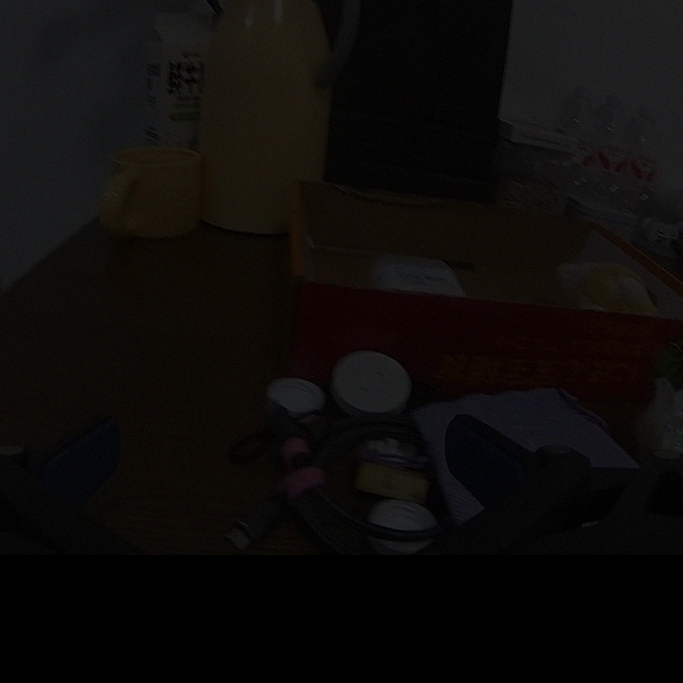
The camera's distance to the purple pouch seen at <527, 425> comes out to 23.1 centimetres.
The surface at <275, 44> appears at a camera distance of 46.2 centimetres.
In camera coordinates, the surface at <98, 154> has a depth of 75.1 centimetres.
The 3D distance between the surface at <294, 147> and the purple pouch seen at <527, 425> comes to 37.0 centimetres.
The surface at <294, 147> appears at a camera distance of 50.8 centimetres.
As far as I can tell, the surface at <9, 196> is 77.1 centimetres from the camera.
